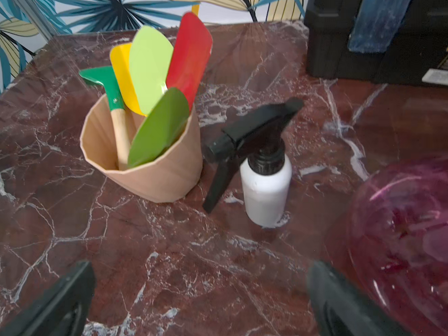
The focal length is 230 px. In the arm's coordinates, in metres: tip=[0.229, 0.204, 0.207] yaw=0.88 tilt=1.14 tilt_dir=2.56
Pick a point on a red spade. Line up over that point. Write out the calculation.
Red spade: pixel (189, 51)
Spot straight below the gripper: (241, 310)
Error right in the image: about -0.019 m
Error up in the image: about 0.192 m
Image right, in the arm's axes = (cos(yaw), sin(yaw)) = (cos(0.88), sin(0.88)) = (0.637, 0.771)
Image up, in the arm's axes = (-sin(yaw), cos(yaw)) = (-0.771, 0.637)
Move = error right * image right + error up * image up = -0.019 * (0.637, 0.771) + 0.192 * (-0.771, 0.637) = (-0.160, 0.108) m
Target = tip + move = (0.229, 0.204) + (-0.160, 0.108) = (0.069, 0.312) m
Length of the move = sqrt((-0.160)^2 + 0.108^2) = 0.193 m
Lined up to begin with (within 0.02 m)? 0.193 >= 0.02, so no
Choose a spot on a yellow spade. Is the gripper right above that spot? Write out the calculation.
Yellow spade: pixel (123, 76)
Spot straight below the gripper: (241, 310)
Error right in the image: about -0.116 m
Error up in the image: about 0.223 m
Image right, in the arm's axes = (cos(yaw), sin(yaw)) = (cos(0.88), sin(0.88)) = (0.637, 0.771)
Image up, in the arm's axes = (-sin(yaw), cos(yaw)) = (-0.771, 0.637)
Move = error right * image right + error up * image up = -0.116 * (0.637, 0.771) + 0.223 * (-0.771, 0.637) = (-0.246, 0.053) m
Target = tip + move = (0.229, 0.204) + (-0.246, 0.053) = (-0.017, 0.257) m
Length of the move = sqrt((-0.246)^2 + 0.053^2) = 0.252 m
Lined up (within 0.02 m)? 0.252 >= 0.02, so no
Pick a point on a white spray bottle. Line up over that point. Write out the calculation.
White spray bottle: pixel (266, 188)
Spot straight below the gripper: (241, 310)
Error right in the image: about 0.039 m
Error up in the image: about 0.077 m
Image right, in the arm's axes = (cos(yaw), sin(yaw)) = (cos(0.88), sin(0.88)) = (0.637, 0.771)
Image up, in the arm's axes = (-sin(yaw), cos(yaw)) = (-0.771, 0.637)
Move = error right * image right + error up * image up = 0.039 * (0.637, 0.771) + 0.077 * (-0.771, 0.637) = (-0.035, 0.079) m
Target = tip + move = (0.229, 0.204) + (-0.035, 0.079) = (0.194, 0.283) m
Length of the move = sqrt((-0.035)^2 + 0.079^2) = 0.086 m
Lined up to begin with (within 0.02 m)? 0.086 >= 0.02, so no
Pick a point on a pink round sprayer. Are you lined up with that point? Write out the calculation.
Pink round sprayer: pixel (442, 234)
Spot straight below the gripper: (241, 310)
Error right in the image: about 0.151 m
Error up in the image: about 0.034 m
Image right, in the arm's axes = (cos(yaw), sin(yaw)) = (cos(0.88), sin(0.88)) = (0.637, 0.771)
Image up, in the arm's axes = (-sin(yaw), cos(yaw)) = (-0.771, 0.637)
Move = error right * image right + error up * image up = 0.151 * (0.637, 0.771) + 0.034 * (-0.771, 0.637) = (0.070, 0.138) m
Target = tip + move = (0.229, 0.204) + (0.070, 0.138) = (0.299, 0.342) m
Length of the move = sqrt(0.070^2 + 0.138^2) = 0.155 m
Lined up (within 0.02 m)? 0.155 >= 0.02, so no
